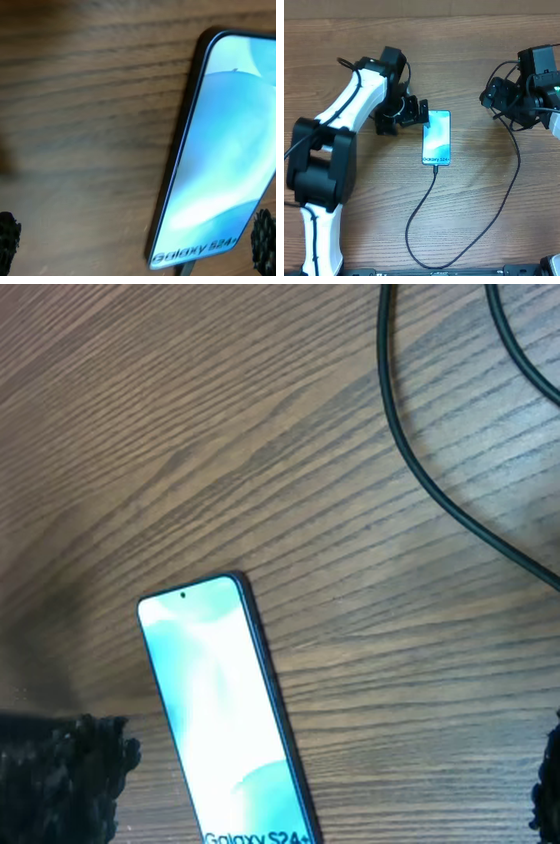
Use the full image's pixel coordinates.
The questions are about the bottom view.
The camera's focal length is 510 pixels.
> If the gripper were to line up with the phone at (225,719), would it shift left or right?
Left
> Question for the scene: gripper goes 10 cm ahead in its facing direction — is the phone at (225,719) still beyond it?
Yes
